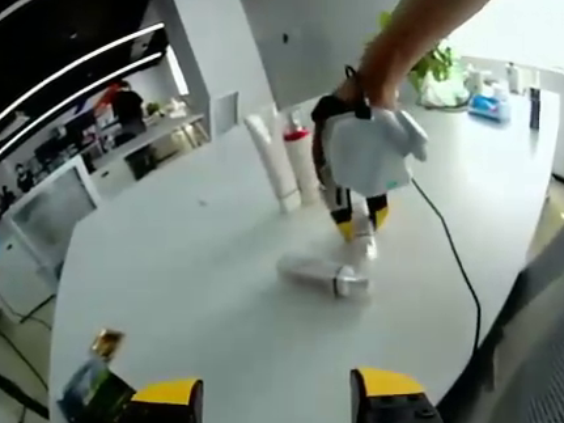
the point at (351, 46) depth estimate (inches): 95.8
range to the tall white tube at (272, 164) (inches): 17.0
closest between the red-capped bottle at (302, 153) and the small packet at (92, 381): small packet
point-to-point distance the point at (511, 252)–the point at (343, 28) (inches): 113.1
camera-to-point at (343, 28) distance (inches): 92.7
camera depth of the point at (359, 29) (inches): 88.6
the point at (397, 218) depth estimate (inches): 15.3
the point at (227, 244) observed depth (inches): 17.8
